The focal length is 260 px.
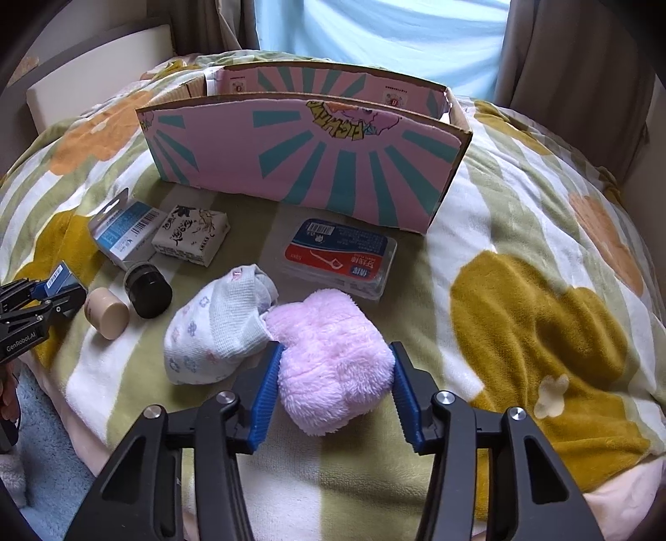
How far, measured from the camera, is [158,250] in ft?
0.625

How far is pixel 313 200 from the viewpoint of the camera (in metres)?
0.203

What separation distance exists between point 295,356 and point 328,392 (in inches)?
0.88

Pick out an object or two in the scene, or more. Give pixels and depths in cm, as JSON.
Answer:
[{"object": "patterned sock", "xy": [217, 328], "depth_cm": 11.2}, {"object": "floss pick case", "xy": [339, 258], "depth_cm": 16.8}, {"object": "pink cardboard box", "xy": [308, 158], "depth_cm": 17.3}]

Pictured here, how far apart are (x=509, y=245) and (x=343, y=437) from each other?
0.676 ft

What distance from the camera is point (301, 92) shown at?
26.2cm

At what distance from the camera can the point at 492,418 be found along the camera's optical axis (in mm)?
66

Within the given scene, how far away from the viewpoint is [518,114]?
57.0 cm

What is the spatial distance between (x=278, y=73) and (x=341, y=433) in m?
0.383

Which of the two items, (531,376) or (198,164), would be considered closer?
(531,376)

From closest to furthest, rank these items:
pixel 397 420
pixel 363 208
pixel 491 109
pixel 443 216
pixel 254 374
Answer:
1. pixel 254 374
2. pixel 397 420
3. pixel 363 208
4. pixel 443 216
5. pixel 491 109

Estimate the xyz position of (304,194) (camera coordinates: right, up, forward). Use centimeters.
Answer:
(-2.4, 7.3, 20.2)

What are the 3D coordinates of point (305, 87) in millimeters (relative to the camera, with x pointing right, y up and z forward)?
(-36, 251, 256)

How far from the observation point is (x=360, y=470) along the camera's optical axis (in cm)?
10.3

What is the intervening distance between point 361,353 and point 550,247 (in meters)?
0.237

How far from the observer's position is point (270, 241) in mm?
206

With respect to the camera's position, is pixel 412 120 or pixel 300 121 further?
pixel 300 121

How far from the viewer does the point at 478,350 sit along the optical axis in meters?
0.147
